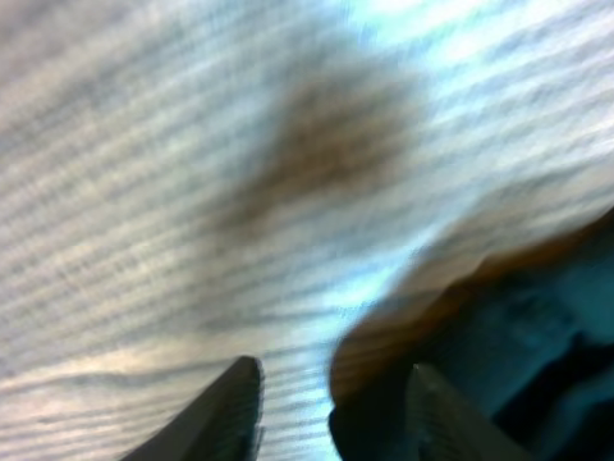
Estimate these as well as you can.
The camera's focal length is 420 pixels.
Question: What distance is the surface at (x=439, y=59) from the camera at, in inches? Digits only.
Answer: 4.1

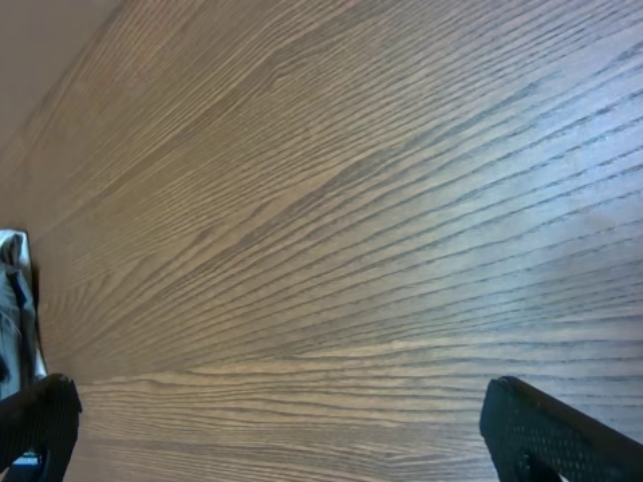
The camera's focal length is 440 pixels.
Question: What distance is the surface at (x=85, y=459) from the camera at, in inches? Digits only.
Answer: 21.9

